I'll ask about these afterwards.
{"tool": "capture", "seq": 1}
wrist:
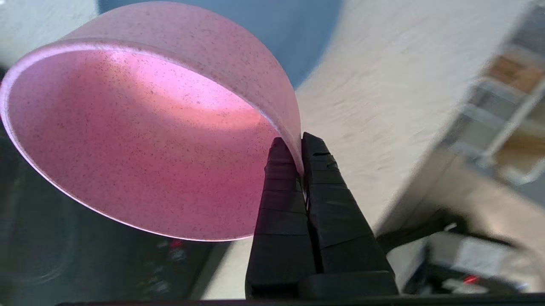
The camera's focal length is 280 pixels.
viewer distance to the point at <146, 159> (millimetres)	173
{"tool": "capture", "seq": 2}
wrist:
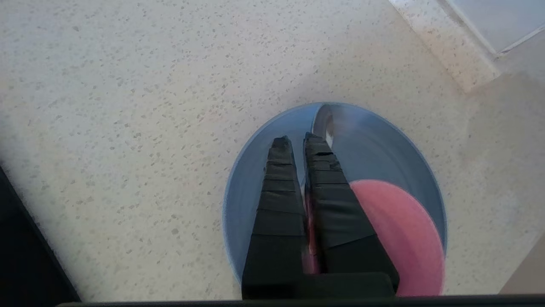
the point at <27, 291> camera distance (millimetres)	194
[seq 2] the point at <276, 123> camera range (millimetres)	236
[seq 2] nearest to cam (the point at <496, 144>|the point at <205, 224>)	point at <205, 224>
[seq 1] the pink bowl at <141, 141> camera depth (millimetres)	171
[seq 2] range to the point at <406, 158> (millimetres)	253
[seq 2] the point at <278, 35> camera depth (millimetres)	292
